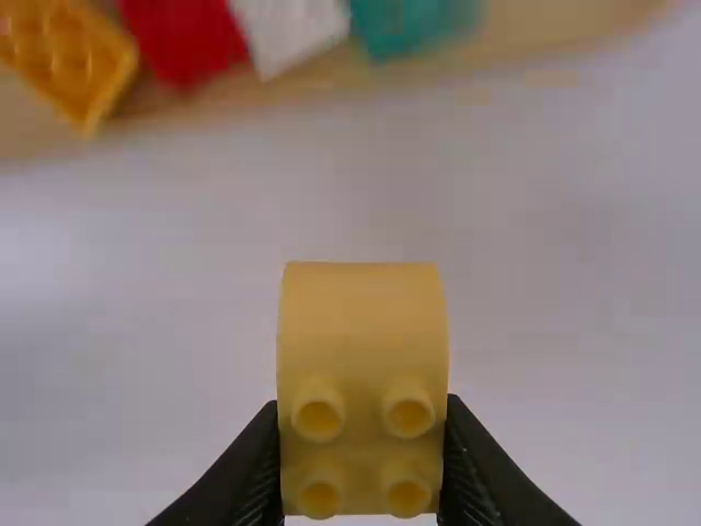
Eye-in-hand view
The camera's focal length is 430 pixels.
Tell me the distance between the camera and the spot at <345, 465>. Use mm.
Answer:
79 millimeters
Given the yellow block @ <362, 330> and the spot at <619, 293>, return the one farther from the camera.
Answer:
the spot at <619, 293>
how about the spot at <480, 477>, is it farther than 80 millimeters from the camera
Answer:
no
